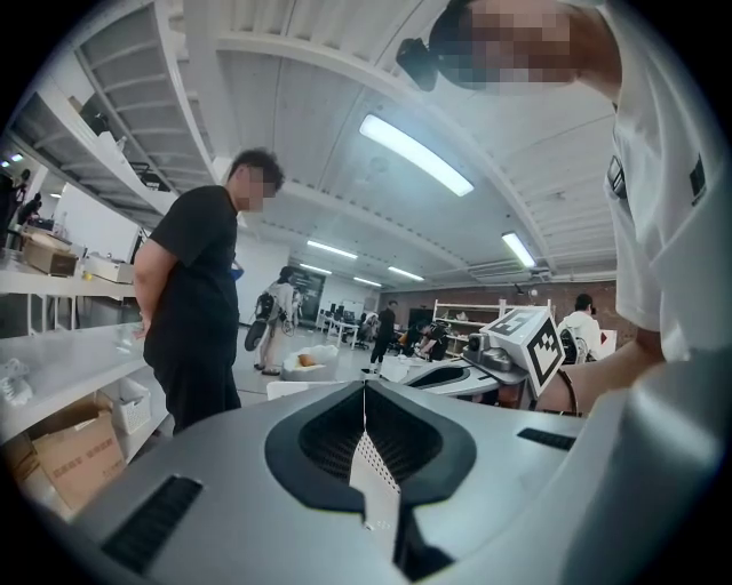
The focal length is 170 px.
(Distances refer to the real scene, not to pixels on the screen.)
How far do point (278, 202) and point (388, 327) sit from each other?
11.316ft

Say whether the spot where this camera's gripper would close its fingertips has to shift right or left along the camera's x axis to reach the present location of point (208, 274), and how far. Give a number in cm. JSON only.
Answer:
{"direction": "left", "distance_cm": 53.1}

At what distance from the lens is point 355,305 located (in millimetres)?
5470

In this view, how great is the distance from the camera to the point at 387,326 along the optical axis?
12.072ft

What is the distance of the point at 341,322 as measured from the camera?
4.927 meters

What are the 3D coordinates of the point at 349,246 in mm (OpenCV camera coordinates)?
(-401, -1379, 4685)

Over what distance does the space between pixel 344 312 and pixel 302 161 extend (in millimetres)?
3870

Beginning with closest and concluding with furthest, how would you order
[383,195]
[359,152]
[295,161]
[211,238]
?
[211,238] → [359,152] → [295,161] → [383,195]

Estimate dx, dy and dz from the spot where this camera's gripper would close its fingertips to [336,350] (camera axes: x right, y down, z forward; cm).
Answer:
(-41.2, 76.3, 239.9)

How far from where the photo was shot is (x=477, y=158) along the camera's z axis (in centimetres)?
119.8

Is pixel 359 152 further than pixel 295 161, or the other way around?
pixel 295 161

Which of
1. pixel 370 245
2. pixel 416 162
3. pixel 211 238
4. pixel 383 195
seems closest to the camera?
pixel 211 238

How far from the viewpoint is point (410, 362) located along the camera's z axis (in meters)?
3.125

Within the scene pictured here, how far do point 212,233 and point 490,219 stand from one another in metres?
3.253

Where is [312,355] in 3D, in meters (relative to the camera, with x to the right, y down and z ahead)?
(-0.800, 0.945, 2.579)

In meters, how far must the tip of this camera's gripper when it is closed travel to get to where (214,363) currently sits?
0.698

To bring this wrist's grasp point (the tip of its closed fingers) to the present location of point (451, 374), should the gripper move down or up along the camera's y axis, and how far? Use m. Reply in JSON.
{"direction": "down", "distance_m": 0.047}

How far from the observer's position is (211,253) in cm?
45.8

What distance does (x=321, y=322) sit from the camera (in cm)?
512.8

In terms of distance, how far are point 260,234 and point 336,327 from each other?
3.479m

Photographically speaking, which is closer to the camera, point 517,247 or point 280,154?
point 280,154

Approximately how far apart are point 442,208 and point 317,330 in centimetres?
453.3

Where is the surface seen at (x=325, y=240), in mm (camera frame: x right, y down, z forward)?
(-1058, -1527, 4582)

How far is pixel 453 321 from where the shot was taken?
4.467 metres

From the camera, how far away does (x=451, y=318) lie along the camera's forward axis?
463.2cm

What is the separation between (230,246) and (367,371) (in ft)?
9.130
